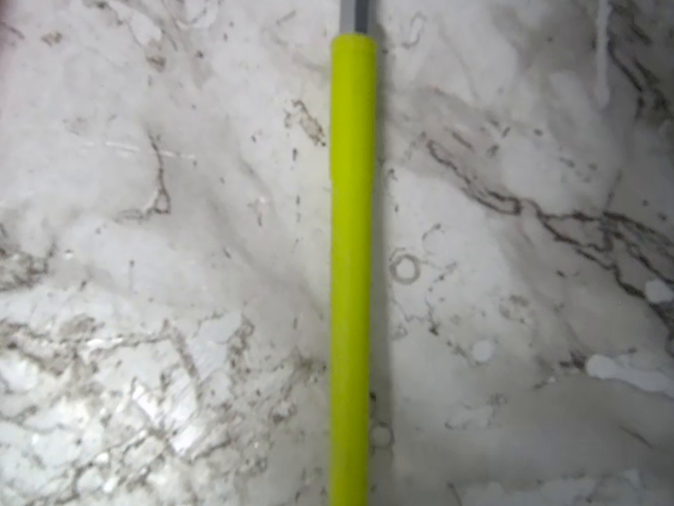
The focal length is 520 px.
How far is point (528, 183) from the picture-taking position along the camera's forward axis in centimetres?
9.7

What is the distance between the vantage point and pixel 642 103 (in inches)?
3.79

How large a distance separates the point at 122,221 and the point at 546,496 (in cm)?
9.5

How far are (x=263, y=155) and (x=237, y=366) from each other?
3.8 centimetres

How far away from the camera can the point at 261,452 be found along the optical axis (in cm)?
9.9

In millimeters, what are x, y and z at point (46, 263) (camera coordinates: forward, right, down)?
(101, -56, 2)

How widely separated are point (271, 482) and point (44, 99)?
0.081 metres

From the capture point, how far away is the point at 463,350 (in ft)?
0.320

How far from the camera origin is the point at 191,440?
10.0 cm

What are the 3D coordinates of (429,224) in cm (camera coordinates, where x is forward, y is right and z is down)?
(9.8, 1.8, -0.5)

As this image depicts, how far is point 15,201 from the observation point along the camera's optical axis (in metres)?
0.101

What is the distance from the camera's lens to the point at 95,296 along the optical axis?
101 millimetres

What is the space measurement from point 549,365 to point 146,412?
78 mm

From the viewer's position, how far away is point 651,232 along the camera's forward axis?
96 millimetres

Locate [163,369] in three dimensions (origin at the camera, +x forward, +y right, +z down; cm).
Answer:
(10.0, -3.3, 2.1)

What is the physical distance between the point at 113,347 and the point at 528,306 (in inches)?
3.15

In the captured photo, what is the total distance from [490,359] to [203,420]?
0.185 feet

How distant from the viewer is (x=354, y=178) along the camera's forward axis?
0.092 m
